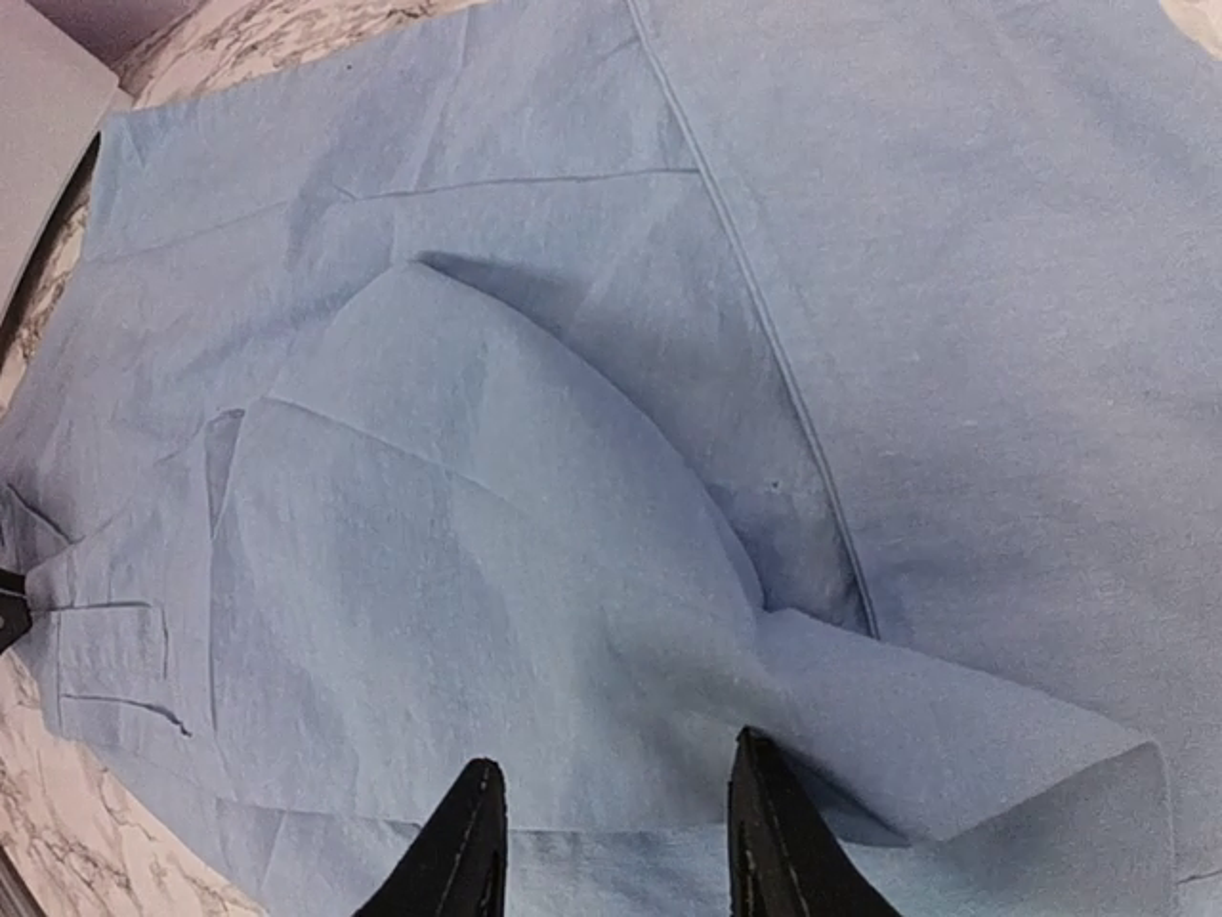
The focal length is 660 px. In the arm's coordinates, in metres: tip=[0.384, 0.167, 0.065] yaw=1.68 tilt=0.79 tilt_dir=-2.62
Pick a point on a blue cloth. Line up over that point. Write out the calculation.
Blue cloth: pixel (548, 386)
Where the gripper would land: (650, 756)
Offset right in the image ≈ -0.024 m
Offset up in the image ≈ 0.078 m
Image right, in the arm's axes = (cos(yaw), sin(yaw)) = (cos(1.68), sin(1.68)) = (-0.109, 0.994)
Image up, in the arm's axes = (-sin(yaw), cos(yaw)) = (-0.994, -0.109)
Move = offset right · image right + offset up · image up = -0.024 · (-0.109, 0.994) + 0.078 · (-0.994, -0.109) = (-0.075, -0.032) m
Goal = tip + move = (0.384, 0.167) + (-0.075, -0.032) = (0.309, 0.135) m
Length of the move = √((-0.075)² + (-0.032)²) = 0.082 m
Lined up to begin with (within 0.02 m)? 0.082 ≥ 0.02, so no
